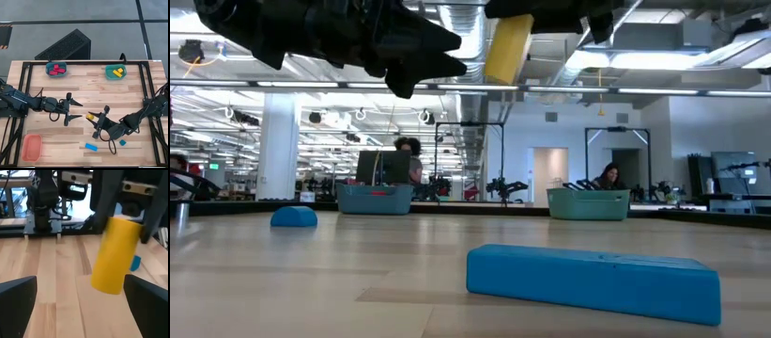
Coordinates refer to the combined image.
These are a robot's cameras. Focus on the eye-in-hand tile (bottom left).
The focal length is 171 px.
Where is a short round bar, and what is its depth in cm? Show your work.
Position in the image: (115, 254)
Edge pixels: (107, 293), (130, 220)
Size in the image = √((130 - 107)² + (293 - 220)²) = 77 px
True size ≈ 6.0 cm
Depth = focal length · true size / size in the image = 171 · 6.0 / 77 = 13.3 cm
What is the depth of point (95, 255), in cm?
47.7
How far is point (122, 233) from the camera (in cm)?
12.9
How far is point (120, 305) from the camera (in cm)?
32.2
